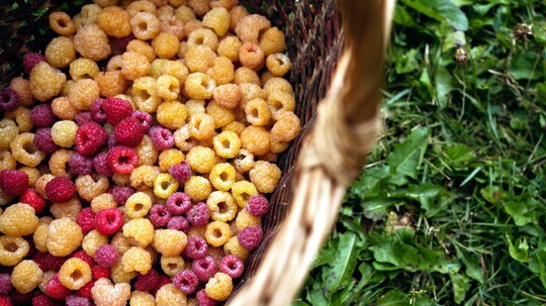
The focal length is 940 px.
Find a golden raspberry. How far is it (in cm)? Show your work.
Pixel: (64, 236)
Opposite edges: (58, 256), (70, 218)
Size in pixels = √((70 − 58)² + (256 − 218)²) = 40 px
Real size ≈ 2.1 cm
Distance = focal length × real size ÷ size in pixels = 940 × 2.1 ÷ 40 = 49.4 cm
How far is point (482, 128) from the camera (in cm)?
59.5
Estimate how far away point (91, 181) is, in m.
0.517
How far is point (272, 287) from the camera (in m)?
0.373
